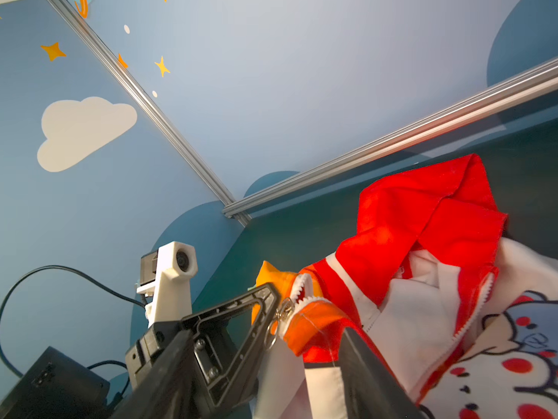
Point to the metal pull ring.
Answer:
[273, 336]

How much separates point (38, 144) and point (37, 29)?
340 mm

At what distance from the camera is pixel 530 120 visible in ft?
1.390

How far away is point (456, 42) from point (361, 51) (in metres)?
0.142

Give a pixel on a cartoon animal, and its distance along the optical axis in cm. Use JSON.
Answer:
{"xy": [544, 366], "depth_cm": 19.9}

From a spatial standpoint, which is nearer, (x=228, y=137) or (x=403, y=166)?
(x=403, y=166)

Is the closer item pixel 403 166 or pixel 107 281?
pixel 403 166

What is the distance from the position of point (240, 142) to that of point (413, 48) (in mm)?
486

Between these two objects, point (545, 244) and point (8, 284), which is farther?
point (8, 284)

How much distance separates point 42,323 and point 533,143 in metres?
1.025

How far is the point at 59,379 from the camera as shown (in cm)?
17.5

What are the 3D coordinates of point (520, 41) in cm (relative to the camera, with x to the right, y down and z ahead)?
(33.6, -22.0, 37.3)

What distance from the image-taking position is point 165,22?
2.026 feet

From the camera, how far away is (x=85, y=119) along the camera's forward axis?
2.364 ft

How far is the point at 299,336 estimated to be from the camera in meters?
0.165

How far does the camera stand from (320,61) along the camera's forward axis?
1.683 ft

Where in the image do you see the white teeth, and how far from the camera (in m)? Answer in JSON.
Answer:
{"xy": [300, 289], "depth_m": 0.194}

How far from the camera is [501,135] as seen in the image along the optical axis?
45.3cm

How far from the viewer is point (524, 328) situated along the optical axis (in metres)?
0.221

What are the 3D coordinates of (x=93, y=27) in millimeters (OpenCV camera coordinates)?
(-592, -544, 741)
